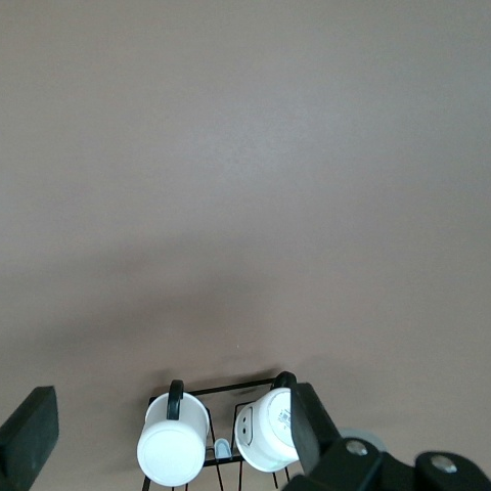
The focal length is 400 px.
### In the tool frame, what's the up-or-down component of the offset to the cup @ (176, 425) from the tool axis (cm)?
Down by 20.9 cm

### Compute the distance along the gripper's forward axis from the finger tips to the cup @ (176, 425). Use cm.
32.3 cm

